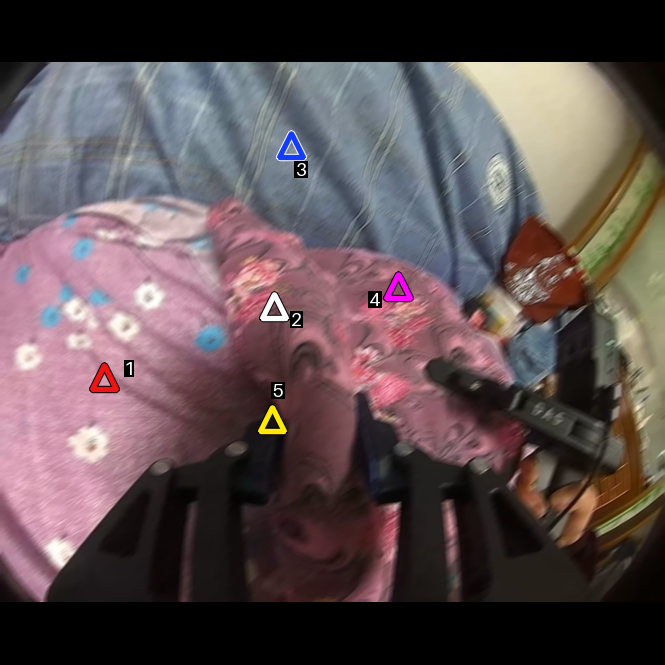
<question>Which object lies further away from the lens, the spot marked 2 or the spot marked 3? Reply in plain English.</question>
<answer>Looks like the spot marked 3.</answer>
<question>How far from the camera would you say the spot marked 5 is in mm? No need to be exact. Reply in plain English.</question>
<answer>Depth: 101 millimeters.</answer>
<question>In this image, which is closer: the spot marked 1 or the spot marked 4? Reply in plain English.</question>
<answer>The spot marked 1 is closer.</answer>
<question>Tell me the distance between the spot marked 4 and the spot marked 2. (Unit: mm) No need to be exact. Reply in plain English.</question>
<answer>It's about 136 millimeters.</answer>
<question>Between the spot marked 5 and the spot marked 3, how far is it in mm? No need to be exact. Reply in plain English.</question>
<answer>I get 259 millimeters.</answer>
